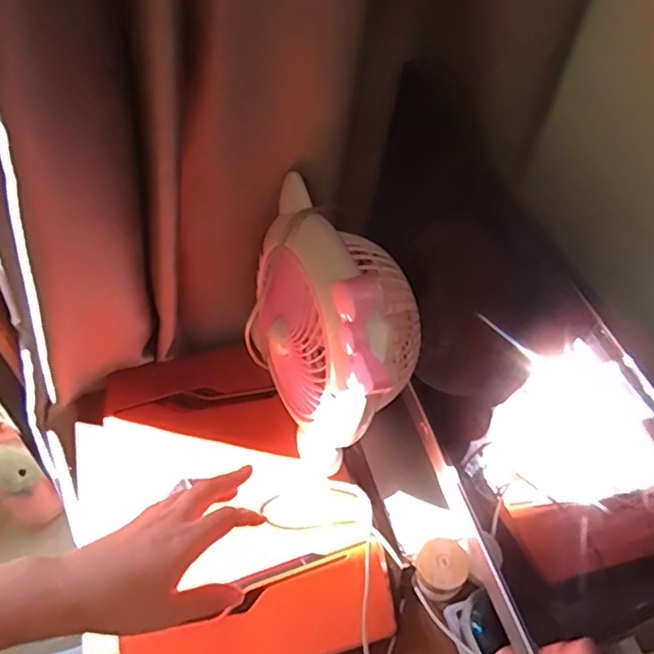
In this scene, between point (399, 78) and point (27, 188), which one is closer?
point (27, 188)

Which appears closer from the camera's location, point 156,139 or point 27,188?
point 27,188

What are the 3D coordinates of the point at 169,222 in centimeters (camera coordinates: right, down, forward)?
(-15.0, -9.9, 55.8)

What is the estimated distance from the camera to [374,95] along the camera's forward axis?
1.897 feet

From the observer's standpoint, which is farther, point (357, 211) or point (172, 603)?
point (357, 211)

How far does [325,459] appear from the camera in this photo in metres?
0.652

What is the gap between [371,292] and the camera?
1.643ft

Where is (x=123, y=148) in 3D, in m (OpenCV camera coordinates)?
(-0.162, -0.142, 0.465)

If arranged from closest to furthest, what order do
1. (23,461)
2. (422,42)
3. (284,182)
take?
(422,42)
(284,182)
(23,461)

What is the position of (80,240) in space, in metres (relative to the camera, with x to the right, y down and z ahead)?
(-0.215, -0.076, 0.508)

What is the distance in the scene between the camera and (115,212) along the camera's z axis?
50.2 cm

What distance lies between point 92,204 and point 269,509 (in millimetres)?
369

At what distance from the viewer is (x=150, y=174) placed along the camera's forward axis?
0.504 m

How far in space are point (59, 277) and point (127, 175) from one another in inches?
4.93

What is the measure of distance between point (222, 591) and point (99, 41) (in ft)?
1.281

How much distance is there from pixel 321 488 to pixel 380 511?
0.257ft

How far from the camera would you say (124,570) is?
0.364 metres

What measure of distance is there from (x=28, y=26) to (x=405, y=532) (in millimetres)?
583

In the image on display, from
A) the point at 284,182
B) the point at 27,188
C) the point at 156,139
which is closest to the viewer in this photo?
the point at 27,188

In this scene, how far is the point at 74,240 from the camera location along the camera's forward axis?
0.505 metres

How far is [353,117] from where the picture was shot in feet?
1.891

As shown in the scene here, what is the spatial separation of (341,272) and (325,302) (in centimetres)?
3.2

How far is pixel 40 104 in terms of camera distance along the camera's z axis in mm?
377
